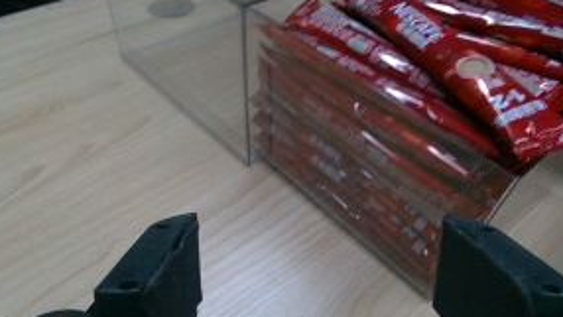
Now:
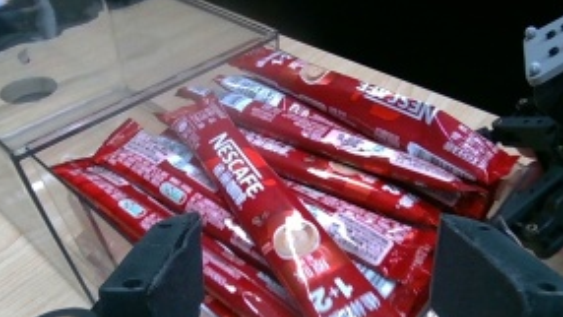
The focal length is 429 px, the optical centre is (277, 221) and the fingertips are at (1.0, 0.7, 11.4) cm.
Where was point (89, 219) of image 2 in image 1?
[281, 70]
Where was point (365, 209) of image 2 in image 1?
[517, 68]
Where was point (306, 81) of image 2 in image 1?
out of view
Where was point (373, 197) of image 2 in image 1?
[524, 60]
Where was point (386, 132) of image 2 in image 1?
[533, 18]
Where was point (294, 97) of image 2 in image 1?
out of view
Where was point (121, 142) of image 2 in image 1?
[307, 13]
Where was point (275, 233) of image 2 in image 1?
[457, 63]
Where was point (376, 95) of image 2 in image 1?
out of view
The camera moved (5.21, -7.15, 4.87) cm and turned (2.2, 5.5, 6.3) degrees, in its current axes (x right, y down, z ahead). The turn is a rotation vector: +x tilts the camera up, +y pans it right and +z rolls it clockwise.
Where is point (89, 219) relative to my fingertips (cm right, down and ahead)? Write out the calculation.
Same point in image 1: (281, 70)
Lens distortion: small
Corrected for the turn = (281, 70) rotated by (-2.2, -5.5, -6.3) degrees = (224, 90)
Disparity in x = 224 − 89 = 135 px
Pixels from centre = 224 − 277 = -53 px
Depth = (focal length × move right − pixels from centre × move ahead) ÷ disparity = (429 × 5.21 − (-53) × 4.87) ÷ 135 = (2235.09 − (-258.11)) ÷ 135 = 2493.2 ÷ 135 = 18.5 cm
Right of the camera = (x − centre x) × depth ÷ focal length = (89 − 277) × 18.5 ÷ 429 = -8.1 cm
Down from the camera = (y − centre y) × depth ÷ focal length = (219 − 221) × 18.5 ÷ 429 = -0.1 cm
Offset = (right, down, depth) − fingertips = (-8.1, -0.1, 18.5) − (1.0, 0.7, 11.4) = (-9.1, -0.8, 7.1) cm
Would closing now pinch that exact spot? no
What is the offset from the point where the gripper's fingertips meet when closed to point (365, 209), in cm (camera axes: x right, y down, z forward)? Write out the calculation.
Same point in image 1: (517, 68)
Lens distortion: small
Corrected for the turn = (517, 68) rotated by (-2.2, -5.5, -6.3) degrees = (447, 71)
Disparity in y = 71 − 209 = -138 px
Pixels from centre = 71 − 221 = -150 px
Depth = (focal length × move down − pixels from centre × move ahead) ÷ disparity = (429 × (-7.15) − (-150) × 4.87) ÷ (-138) = (-3067.35 − (-730.5)) ÷ (-138) = -2336.85 ÷ (-138) = 16.9 cm
Right of the camera = (x − centre x) × depth ÷ focal length = (365 − 277) × 16.9 ÷ 429 = 3.5 cm
Down from the camera = (y − centre y) × depth ÷ focal length = (209 − 221) × 16.9 ÷ 429 = -0.5 cm
Offset = (right, down, depth) − fingertips = (3.5, -0.5, 16.9) − (1.0, 0.7, 11.4) = (2.5, -1.2, 5.5) cm
Would closing now pinch that exact spot? no
